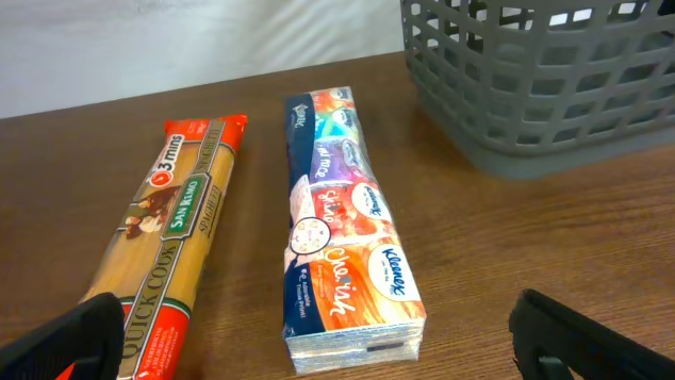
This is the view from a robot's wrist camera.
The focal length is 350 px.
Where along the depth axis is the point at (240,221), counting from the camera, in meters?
0.31 meters
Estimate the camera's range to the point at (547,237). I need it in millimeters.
265 millimeters
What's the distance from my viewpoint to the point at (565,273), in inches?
9 inches
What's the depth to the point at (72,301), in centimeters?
26 centimeters
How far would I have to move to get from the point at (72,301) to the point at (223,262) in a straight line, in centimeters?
12 centimeters
